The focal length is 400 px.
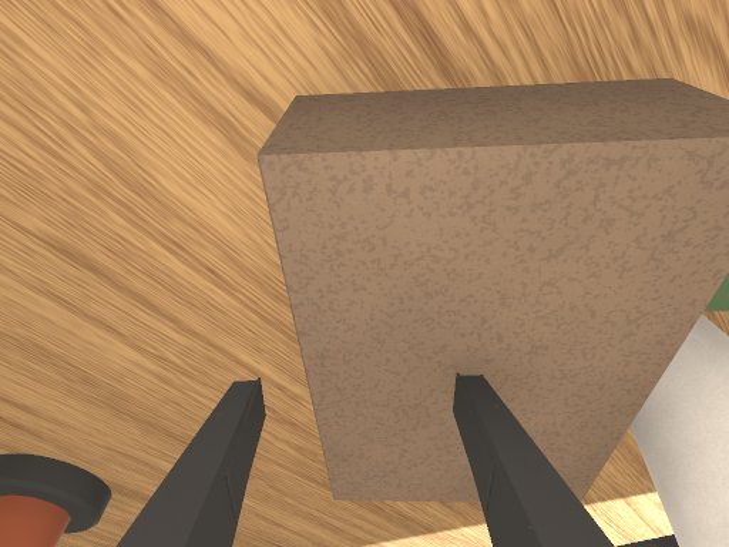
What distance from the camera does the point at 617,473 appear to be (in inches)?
10.59

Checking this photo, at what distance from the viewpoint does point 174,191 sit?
0.492ft

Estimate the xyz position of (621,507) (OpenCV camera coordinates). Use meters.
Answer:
(0.195, 0.178, 0.300)

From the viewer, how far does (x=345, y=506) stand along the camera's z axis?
31.5 cm

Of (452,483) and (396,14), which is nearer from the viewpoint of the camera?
(396,14)

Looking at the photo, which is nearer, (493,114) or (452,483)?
(493,114)

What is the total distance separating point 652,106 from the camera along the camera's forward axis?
0.099m

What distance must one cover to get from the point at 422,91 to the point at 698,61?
0.082 m

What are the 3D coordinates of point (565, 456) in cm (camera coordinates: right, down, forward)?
(8.0, 7.3, 15.8)

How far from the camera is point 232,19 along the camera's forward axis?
115 millimetres

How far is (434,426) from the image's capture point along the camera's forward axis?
0.485 feet

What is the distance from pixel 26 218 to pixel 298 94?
0.125m

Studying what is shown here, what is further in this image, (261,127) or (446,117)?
(261,127)

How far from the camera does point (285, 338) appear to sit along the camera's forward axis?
0.648 ft

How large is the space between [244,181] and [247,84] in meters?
0.034

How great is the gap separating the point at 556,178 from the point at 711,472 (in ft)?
0.385

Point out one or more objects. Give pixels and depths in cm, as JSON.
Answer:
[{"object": "cup", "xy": [691, 438], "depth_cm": 13.7}, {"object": "box", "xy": [493, 265], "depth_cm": 10.2}]

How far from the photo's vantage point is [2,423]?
25.6 centimetres
